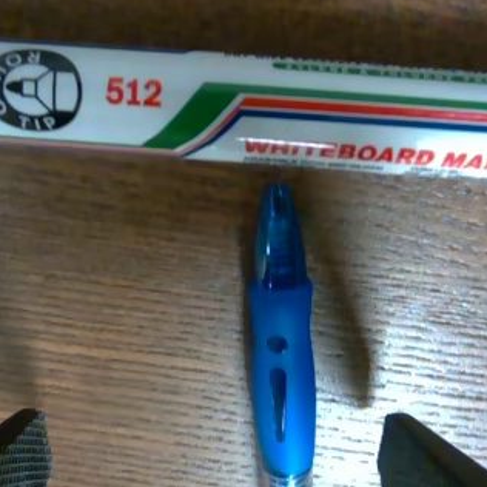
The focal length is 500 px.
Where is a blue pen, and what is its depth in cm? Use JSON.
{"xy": [279, 290], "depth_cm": 8.3}
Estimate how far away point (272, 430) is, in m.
0.09
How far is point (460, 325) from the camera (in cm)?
9.7
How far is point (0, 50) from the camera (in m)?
0.07
